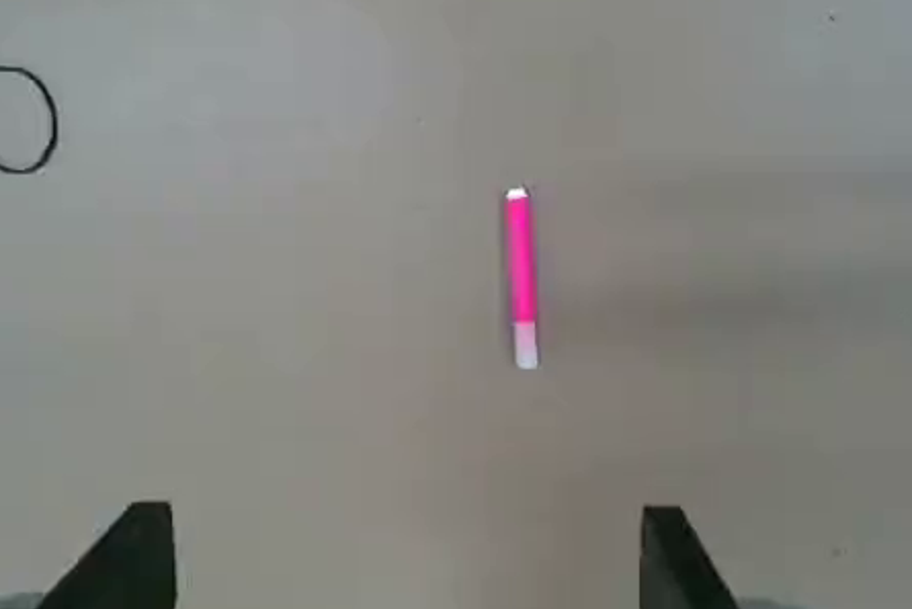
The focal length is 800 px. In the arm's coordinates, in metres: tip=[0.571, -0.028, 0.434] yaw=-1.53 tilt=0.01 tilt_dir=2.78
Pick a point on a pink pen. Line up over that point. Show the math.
Pink pen: at (519, 275)
Spot straight below the gripper: (455, 247)
Error right in the picture ≈ 0.046 m
Error up in the picture ≈ -0.020 m
Picture right, in the arm's axes = (cos(yaw), sin(yaw)) = (cos(-1.53), sin(-1.53)) = (0.041, -0.999)
Picture up, in the arm's axes = (-sin(yaw), cos(yaw)) = (0.999, 0.041)
Move = error right × picture right + error up × picture up = 0.046 × (0.041, -0.999) + (-0.020) × (0.999, 0.041) = (-0.018, -0.047) m
Target = tip + move = (0.571, -0.028) + (-0.018, -0.047) = (0.553, -0.075) m
Distance to move = √((-0.018)² + (-0.047)²) = 0.050 m
Lined up to begin with (within 0.02 m)? 0.050 ≥ 0.02, so no
